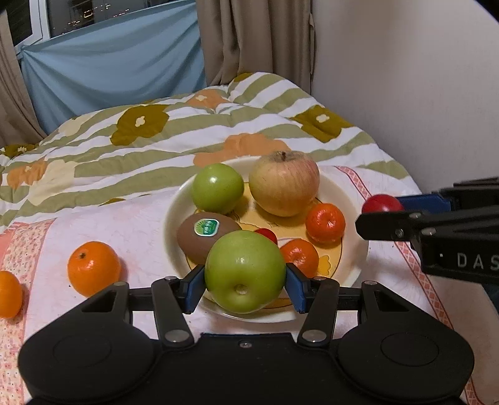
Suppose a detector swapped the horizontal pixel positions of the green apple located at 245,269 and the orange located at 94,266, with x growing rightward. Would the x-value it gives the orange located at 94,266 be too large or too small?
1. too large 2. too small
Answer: 1
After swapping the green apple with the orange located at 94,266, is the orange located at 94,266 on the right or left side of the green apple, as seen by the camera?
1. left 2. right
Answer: 2
